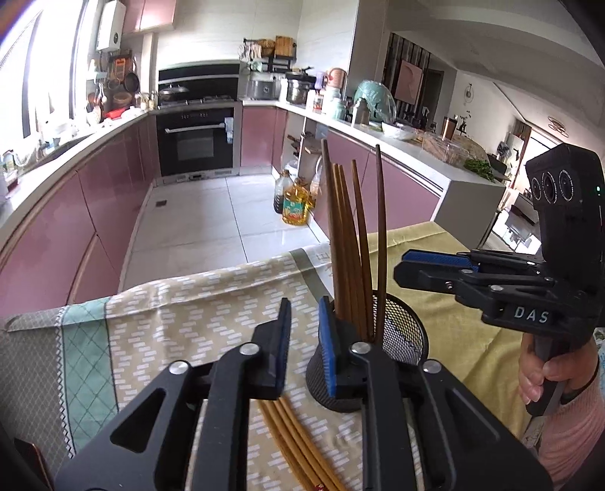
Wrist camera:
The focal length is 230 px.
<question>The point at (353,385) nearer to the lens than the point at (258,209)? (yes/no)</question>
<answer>yes</answer>
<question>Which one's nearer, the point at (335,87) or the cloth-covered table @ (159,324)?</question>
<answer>The cloth-covered table @ (159,324).</answer>
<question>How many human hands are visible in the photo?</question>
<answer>One hand</answer>
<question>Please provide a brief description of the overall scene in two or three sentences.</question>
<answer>The photo shows a table covered with patterned cloth, on which a black mesh holder contains several wooden chopsticks while more chopsticks lie nearby. The jaws of a black gripper extend from the bottom edge, and a hand holds another black gripper device on the right. Behind the table is a kitchen with pinkish-purple cabinets, pale countertops, a built-in oven and a light tiled floor.</answer>
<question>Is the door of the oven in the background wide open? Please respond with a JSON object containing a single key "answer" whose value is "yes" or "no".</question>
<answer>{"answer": "no"}</answer>
